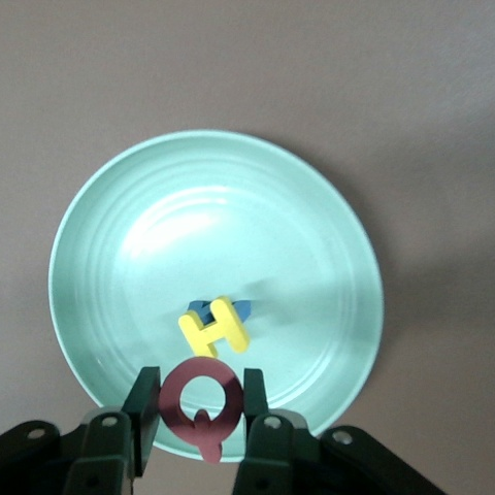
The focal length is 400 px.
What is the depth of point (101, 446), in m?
0.103
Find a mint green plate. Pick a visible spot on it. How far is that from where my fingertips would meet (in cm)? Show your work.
Where the fingertips would meet: at (200, 403), depth ≈ 16.4 cm
Mint green plate: at (196, 216), depth ≈ 24.7 cm
Forward = object depth − fingertip depth = 24.7 − 16.4 = 8.3 cm
Right of the fingertips ≈ -0.8 cm
Down from the fingertips ≈ -8.4 cm
Distance = √(forward² + right² + down²) = √(8.3² + (-0.8)² + (-8.4)²) = 11.8 cm
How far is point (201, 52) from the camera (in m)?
0.233
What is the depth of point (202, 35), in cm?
23.2
